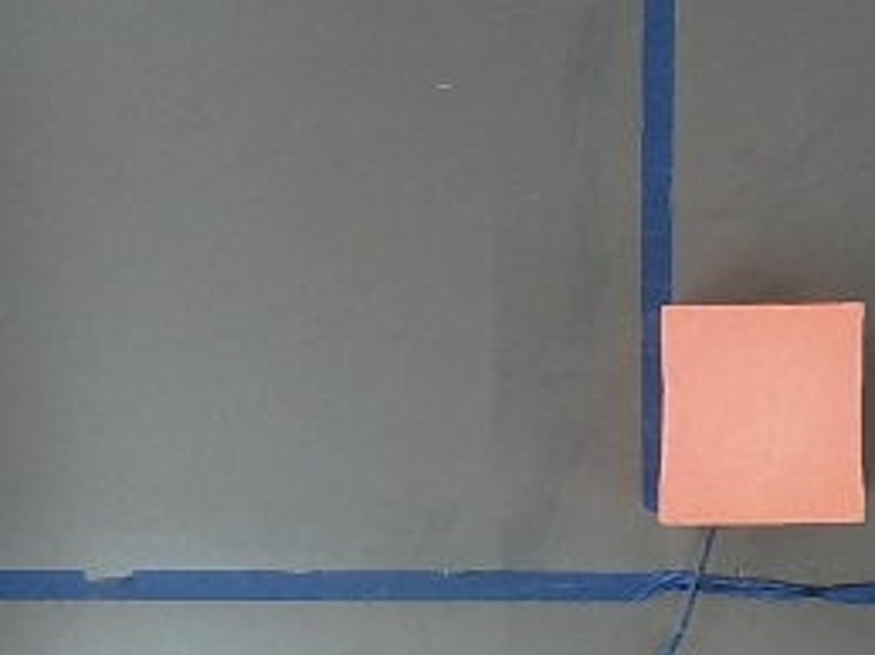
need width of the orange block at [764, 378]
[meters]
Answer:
My estimate is 0.056 meters.
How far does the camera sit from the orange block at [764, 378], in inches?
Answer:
Estimated at 17.8 inches.
